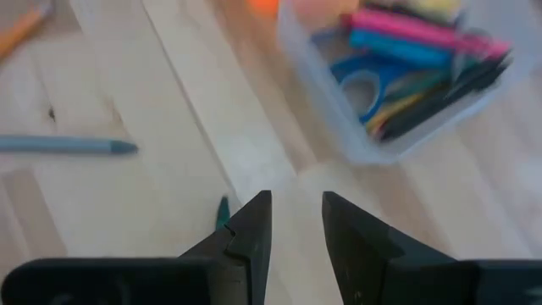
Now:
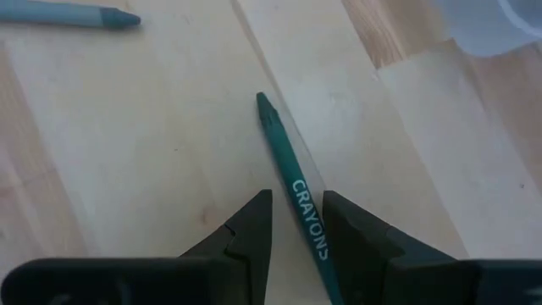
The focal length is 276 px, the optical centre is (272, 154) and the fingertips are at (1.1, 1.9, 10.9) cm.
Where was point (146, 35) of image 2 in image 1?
[141, 156]
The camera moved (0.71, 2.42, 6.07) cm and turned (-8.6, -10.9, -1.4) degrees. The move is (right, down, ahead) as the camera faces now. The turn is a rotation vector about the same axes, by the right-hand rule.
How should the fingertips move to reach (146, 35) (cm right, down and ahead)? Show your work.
In image 1: (141, 156)
Lens distortion: small
Without the rotation = (141, 156) rotated by (8.6, 10.9, 1.4) degrees = (200, 113)
Parallax in y = 113 - 35 = 78 px
Pixels from centre = 113 - 154 = -41 px
Depth = (focal length · move down - pixels from centre · move ahead) / parallax = (276 · 2.42 - (-41) · 6.07) / 78 = (667.92 - (-248.87)) / 78 = 916.79 / 78 = 11.8 cm
Right of the camera = (x - centre x) · depth / focal length = (146 - 272) · 11.8 / 276 = -5.4 cm
Down from the camera = (y - centre y) · depth / focal length = (35 - 154) · 11.8 / 276 = -5.1 cm
Offset = (right, down, depth) - fingertips = (-5.4, -5.1, 11.8) - (1.1, 1.9, 10.9) = (-6.5, -7.0, 0.9) cm
Between the fingers? no
